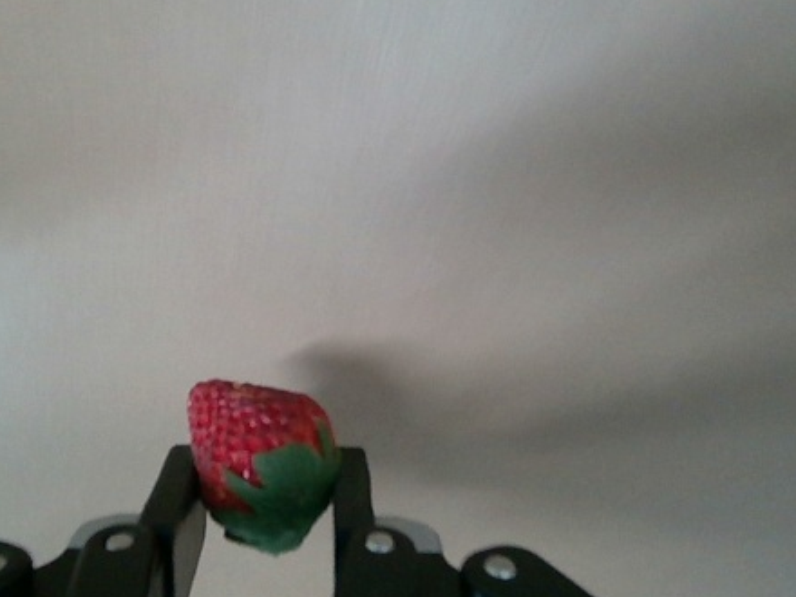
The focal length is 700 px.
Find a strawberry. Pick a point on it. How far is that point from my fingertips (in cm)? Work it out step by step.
Where the fingertips would meet: pixel (271, 489), depth ≈ 16.4 cm
Strawberry: pixel (266, 456), depth ≈ 13.4 cm
Forward = object depth - fingertip depth = 13.4 - 16.4 = -3.0 cm
Right of the fingertips ≈ 0.1 cm
Down from the fingertips ≈ -1.7 cm
Distance = sqrt(forward^2 + right^2 + down^2) = sqrt((-3.0)^2 + 0.1^2 + (-1.7)^2) = 3.4 cm
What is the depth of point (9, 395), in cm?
23.5
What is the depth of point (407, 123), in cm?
16.2
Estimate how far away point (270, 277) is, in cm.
18.5
